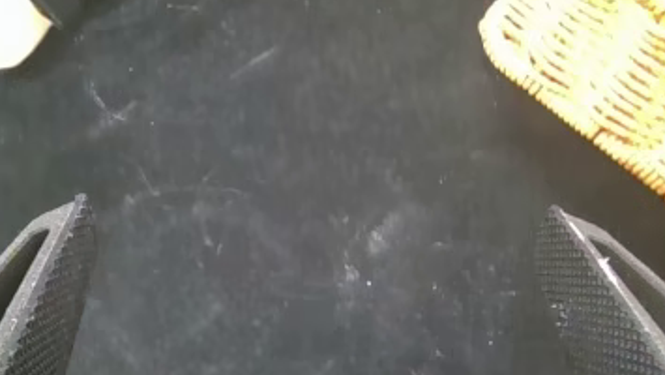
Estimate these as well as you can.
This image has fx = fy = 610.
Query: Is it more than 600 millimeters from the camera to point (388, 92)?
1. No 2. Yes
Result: 1
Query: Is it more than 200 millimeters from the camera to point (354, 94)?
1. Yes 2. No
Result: 1
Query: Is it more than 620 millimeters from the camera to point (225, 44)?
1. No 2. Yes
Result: 1
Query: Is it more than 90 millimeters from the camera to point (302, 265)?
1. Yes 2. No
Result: 1
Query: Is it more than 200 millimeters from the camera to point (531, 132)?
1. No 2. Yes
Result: 2
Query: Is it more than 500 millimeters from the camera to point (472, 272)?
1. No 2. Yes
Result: 1
